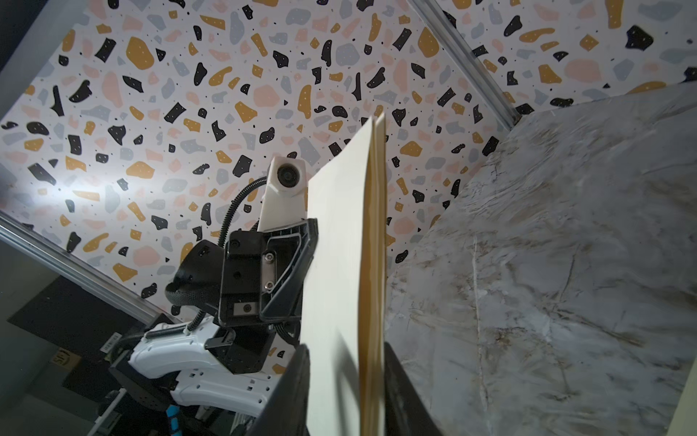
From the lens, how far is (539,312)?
13.22 inches

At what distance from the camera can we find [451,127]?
2.295 feet

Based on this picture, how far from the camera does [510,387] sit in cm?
31.0

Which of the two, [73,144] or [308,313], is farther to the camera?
[73,144]

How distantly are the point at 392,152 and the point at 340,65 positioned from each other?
251 millimetres

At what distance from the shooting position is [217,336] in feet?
1.02

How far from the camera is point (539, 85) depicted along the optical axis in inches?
22.75

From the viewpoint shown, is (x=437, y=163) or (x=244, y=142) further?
(x=437, y=163)

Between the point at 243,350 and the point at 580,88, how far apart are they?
2.529 feet

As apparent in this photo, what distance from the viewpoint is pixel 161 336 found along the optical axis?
373 mm

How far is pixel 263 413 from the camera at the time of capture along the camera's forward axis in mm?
62

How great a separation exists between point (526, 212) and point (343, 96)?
0.49m

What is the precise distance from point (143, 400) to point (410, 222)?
0.68 meters

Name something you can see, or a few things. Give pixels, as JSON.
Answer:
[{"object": "letter", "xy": [339, 245]}]

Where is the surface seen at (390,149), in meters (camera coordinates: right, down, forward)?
(0.135, -0.175, 0.691)

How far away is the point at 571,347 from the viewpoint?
28.8 cm

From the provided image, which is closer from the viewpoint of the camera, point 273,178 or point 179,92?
point 273,178

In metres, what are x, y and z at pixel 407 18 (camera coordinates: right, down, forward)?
(0.165, -0.474, 0.629)
